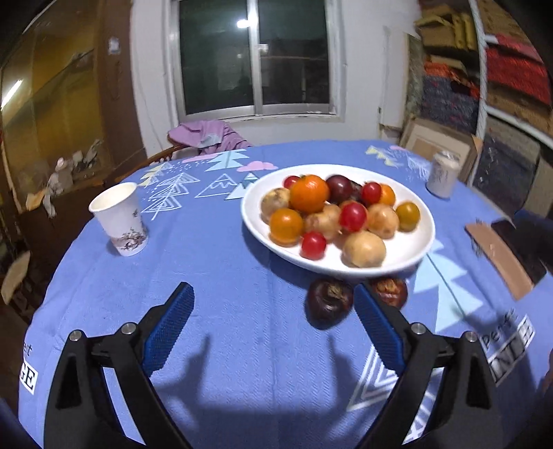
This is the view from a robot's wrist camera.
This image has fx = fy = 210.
Looking through the camera, the point at (181, 364) is about 5.4 inches away.
The depth of the point at (152, 289) is 7.8 inches.
Seen from the camera, the point at (395, 164) lies at a depth of 18.1 inches.
Of the point at (433, 104) and the point at (124, 79), the camera is farther from the point at (433, 104).
Between the point at (183, 244) and the point at (268, 117), the object deeper in the scene is the point at (268, 117).
The 3D distance between the point at (124, 79) and the point at (395, 164) comes to 55.8 inches.
As the crow flies, the point at (152, 289) to the point at (433, 104) is 71.5 inches.
